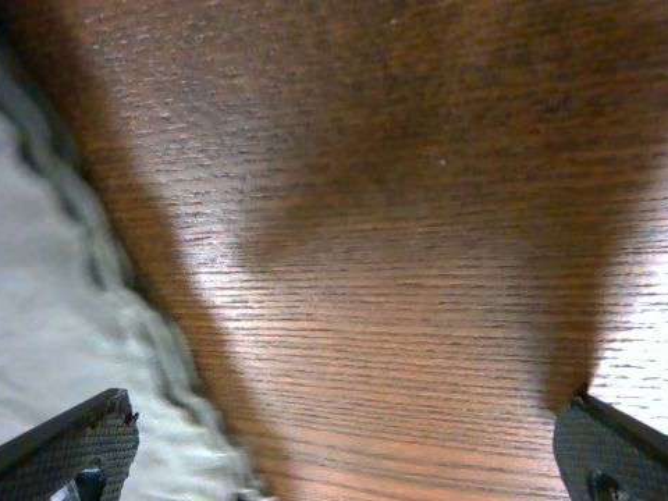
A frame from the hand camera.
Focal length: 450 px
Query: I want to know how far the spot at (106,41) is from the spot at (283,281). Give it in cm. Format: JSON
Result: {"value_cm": 5.8}
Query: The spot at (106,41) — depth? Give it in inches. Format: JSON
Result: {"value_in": 3.3}
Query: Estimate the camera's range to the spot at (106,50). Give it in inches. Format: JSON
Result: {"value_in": 3.3}
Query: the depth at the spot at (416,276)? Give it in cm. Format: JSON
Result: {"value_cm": 9.1}
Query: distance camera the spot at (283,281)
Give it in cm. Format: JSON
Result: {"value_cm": 10.3}
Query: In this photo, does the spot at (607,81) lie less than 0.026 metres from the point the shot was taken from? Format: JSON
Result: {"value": false}
